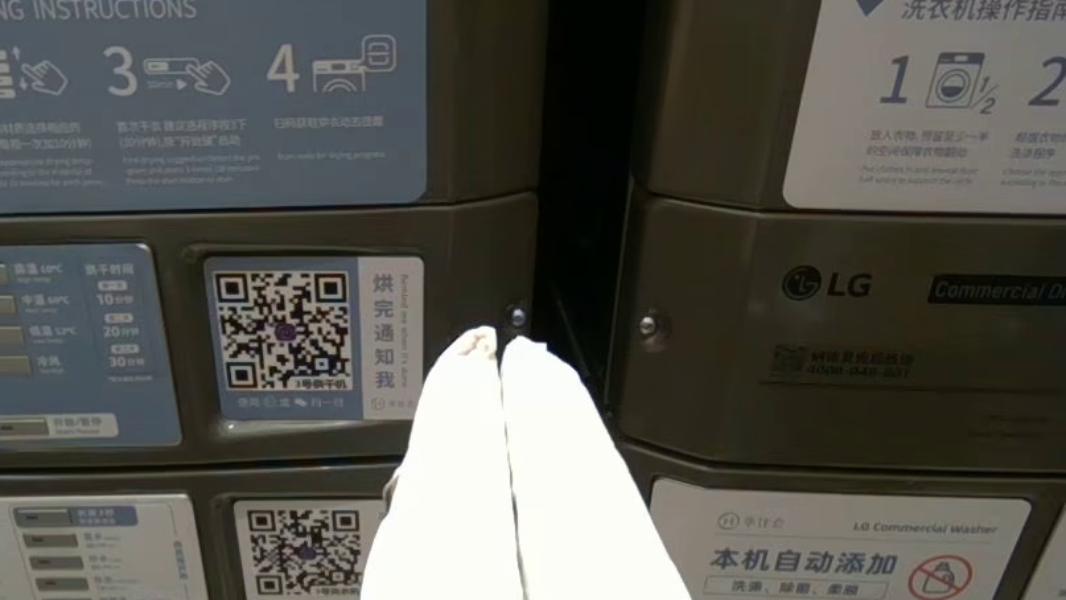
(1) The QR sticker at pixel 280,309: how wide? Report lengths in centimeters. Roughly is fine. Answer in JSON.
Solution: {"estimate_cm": 6}
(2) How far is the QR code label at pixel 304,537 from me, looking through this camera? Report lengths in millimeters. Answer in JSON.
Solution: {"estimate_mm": 477}
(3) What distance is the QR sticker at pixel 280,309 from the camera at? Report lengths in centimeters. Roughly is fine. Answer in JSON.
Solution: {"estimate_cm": 41}
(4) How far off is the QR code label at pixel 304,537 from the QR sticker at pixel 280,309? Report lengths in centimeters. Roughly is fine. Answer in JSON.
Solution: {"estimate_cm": 13}
